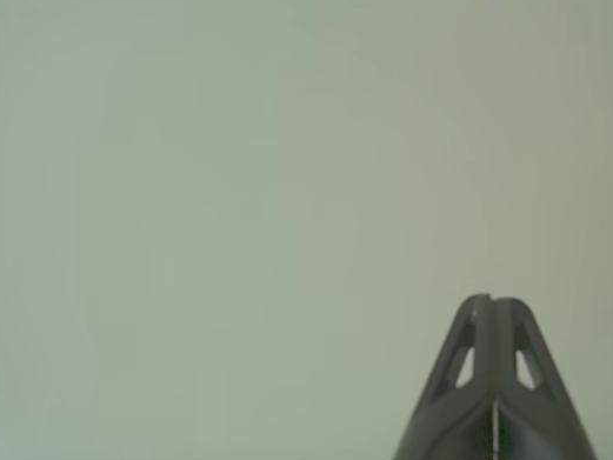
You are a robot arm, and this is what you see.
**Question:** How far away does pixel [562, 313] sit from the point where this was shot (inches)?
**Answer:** around 29.9 inches

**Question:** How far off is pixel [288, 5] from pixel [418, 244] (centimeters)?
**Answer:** around 31.3 centimeters

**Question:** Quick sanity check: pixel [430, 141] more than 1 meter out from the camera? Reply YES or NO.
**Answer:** NO

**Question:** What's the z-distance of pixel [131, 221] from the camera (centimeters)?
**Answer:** around 78.1 centimeters

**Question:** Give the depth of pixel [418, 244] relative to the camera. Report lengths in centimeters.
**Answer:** around 74.3 centimeters

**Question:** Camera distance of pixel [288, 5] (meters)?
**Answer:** around 0.645 meters

